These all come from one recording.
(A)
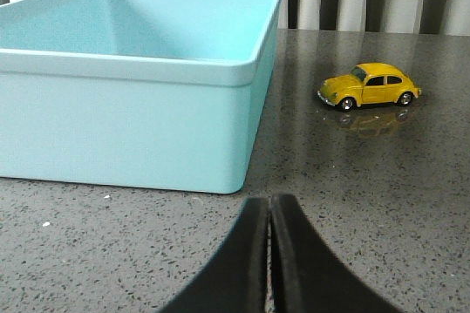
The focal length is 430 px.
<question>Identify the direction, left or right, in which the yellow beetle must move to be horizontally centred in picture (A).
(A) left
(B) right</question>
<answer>A</answer>
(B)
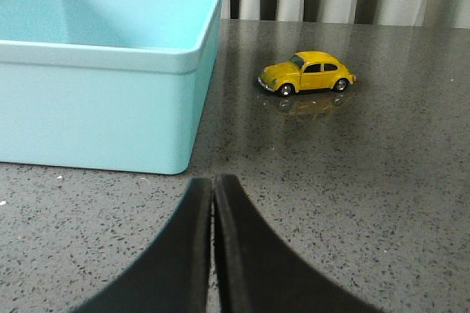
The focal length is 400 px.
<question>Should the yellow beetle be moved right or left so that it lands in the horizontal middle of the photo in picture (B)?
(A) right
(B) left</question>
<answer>B</answer>
